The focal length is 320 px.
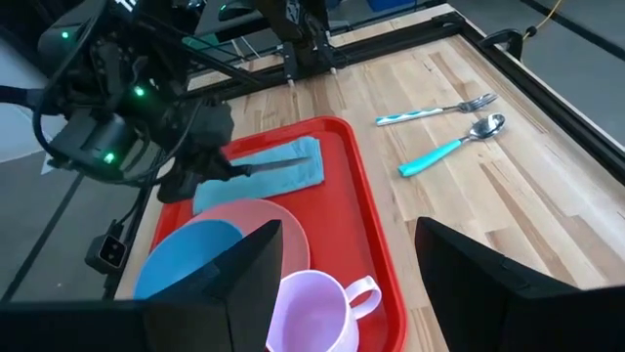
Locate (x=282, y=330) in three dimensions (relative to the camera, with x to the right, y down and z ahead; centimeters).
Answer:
(-3.8, 16.3, 33.4)

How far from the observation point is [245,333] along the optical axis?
0.067 m

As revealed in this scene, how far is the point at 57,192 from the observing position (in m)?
2.256

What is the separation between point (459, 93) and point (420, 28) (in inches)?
11.25

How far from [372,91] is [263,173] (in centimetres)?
29.5

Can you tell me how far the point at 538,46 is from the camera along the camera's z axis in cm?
214.0

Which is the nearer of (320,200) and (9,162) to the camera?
(320,200)

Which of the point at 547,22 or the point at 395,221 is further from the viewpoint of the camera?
the point at 547,22

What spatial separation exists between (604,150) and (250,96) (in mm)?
678

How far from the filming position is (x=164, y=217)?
21.18 inches

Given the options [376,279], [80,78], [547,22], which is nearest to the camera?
[80,78]

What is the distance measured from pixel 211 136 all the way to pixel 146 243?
25.2cm

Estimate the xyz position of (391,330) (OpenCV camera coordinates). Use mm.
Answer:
(78, 167, 340)

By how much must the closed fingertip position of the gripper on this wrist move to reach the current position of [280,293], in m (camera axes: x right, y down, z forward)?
(-0.050, 0.104, 0.220)

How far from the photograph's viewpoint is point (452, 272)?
0.079 meters

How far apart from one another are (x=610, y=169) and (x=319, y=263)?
0.403 meters

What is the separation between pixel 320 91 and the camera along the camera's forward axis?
0.718 metres

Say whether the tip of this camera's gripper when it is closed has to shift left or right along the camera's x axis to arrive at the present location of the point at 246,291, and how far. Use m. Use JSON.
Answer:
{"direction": "left", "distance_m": 0.026}

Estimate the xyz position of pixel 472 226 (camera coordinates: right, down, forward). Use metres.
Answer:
(0.200, 0.065, 0.411)

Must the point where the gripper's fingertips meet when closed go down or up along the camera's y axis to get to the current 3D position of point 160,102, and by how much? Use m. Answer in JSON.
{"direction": "up", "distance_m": 0.108}

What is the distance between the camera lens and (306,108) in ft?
2.251

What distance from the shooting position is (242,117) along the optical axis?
0.719 m

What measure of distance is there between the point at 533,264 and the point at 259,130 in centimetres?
52.3

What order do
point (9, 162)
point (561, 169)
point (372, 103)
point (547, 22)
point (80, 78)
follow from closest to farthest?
point (80, 78), point (561, 169), point (372, 103), point (547, 22), point (9, 162)

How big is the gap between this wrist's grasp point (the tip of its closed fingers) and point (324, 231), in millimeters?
354

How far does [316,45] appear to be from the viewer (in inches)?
29.55

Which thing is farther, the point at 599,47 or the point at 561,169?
the point at 599,47
